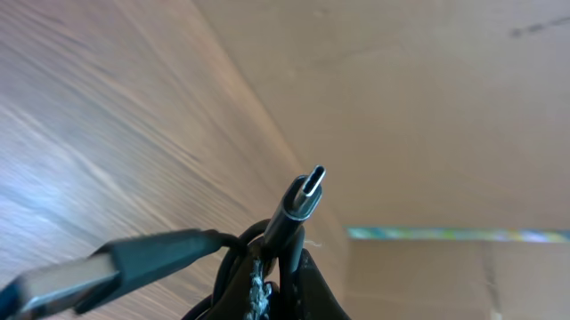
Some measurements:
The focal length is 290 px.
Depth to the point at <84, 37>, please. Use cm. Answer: The depth is 37.9 centimetres.
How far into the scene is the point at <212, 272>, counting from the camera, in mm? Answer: Roughly 513 millimetres from the viewpoint.
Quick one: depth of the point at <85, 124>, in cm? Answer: It's roughly 36.7 centimetres from the lens.
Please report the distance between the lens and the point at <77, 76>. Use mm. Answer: 367 millimetres from the camera.
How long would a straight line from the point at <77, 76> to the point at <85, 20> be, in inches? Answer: Looks like 3.2 inches.
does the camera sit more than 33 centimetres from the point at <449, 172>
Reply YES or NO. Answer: YES
